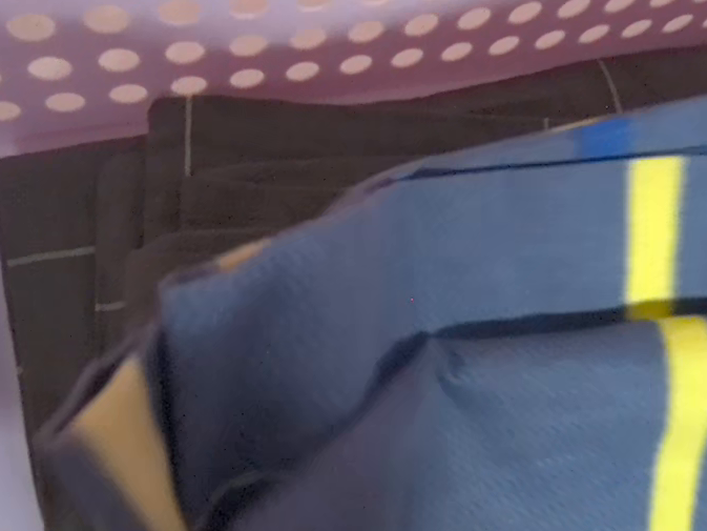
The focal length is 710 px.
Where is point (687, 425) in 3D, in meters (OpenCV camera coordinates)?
(0.056, 0.025, 0.114)

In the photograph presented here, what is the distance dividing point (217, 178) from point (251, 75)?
28mm

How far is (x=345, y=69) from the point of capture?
191 millimetres

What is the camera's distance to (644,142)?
117 mm

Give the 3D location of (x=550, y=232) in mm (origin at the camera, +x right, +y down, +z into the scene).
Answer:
(32, -5, 112)

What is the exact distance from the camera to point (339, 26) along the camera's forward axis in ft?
0.560

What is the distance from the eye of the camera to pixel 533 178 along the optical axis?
11.1cm

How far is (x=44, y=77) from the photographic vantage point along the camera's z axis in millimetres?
163

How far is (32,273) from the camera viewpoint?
17.0 cm

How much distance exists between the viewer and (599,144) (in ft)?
0.377

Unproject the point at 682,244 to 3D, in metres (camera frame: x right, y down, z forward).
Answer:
(0.056, -0.003, 0.117)

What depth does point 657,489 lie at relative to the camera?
11.4 centimetres

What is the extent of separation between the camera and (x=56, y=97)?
17.1cm
